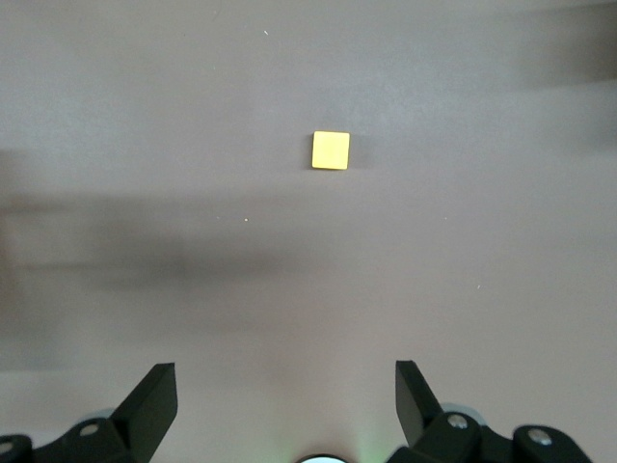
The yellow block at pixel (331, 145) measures 2 inches across.
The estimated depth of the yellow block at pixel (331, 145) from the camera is 21 inches.
